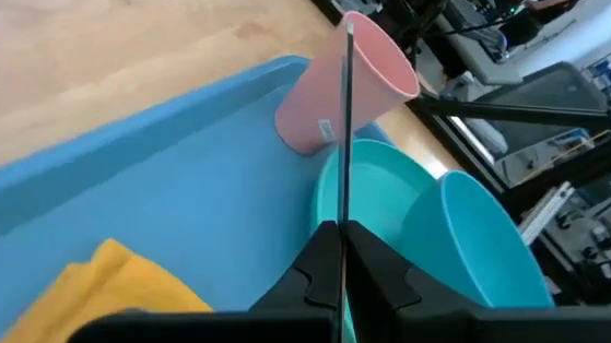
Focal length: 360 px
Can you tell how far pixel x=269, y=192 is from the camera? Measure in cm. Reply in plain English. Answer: I'd estimate 27.8cm.
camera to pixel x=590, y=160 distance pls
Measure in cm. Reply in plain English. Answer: The depth is 53.9cm.
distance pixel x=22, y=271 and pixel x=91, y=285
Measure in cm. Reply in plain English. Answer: Straight line: 3.0cm.
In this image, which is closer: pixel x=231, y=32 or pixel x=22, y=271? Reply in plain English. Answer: Pixel x=22, y=271, by the look of it.
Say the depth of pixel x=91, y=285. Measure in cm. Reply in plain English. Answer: Maybe 15.8cm.
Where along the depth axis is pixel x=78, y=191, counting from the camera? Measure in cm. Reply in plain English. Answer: Approximately 18.4cm.
